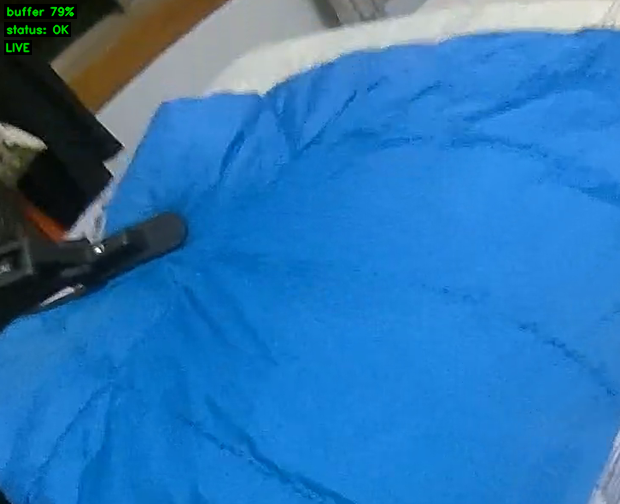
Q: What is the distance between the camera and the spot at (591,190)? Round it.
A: About 16 cm.
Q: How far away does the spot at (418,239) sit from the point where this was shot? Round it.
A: About 16 cm.
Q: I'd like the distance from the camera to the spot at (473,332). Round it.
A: About 13 cm.
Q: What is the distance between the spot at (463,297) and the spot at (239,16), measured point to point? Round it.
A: About 180 cm.
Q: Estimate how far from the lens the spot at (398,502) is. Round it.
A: About 11 cm.
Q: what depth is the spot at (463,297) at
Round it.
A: About 14 cm.
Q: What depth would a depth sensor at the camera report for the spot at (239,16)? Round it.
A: About 170 cm.
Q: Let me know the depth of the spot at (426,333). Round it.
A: About 14 cm.
